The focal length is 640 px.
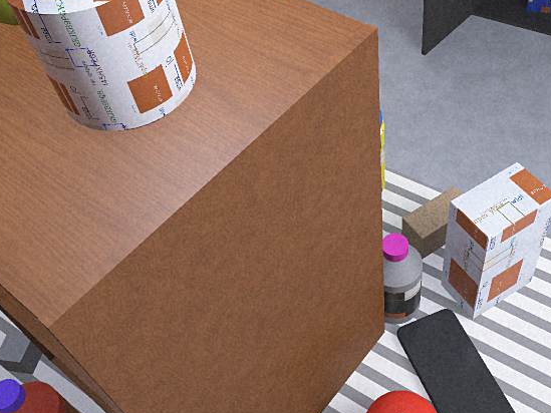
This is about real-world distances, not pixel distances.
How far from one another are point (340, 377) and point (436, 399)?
0.11m

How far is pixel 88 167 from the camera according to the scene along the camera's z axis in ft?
1.27

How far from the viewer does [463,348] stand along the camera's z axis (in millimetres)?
742

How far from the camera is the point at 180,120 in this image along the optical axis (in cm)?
40.0

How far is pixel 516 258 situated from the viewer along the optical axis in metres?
0.71

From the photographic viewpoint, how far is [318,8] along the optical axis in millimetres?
453

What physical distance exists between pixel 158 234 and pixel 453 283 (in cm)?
50.8

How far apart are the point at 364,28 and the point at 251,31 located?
0.259 feet

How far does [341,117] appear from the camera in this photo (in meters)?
0.45

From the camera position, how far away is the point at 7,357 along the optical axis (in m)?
0.80

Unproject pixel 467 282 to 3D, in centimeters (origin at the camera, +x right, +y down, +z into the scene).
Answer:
(22.2, 8.8, 73.2)

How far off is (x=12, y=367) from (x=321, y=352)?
0.41 metres

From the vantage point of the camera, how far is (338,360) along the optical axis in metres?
0.69

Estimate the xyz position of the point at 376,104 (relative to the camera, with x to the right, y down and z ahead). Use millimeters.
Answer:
(77, -77, 482)

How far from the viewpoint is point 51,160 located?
1.293ft

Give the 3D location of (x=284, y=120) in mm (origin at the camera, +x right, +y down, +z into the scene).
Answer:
(6, -53, 395)
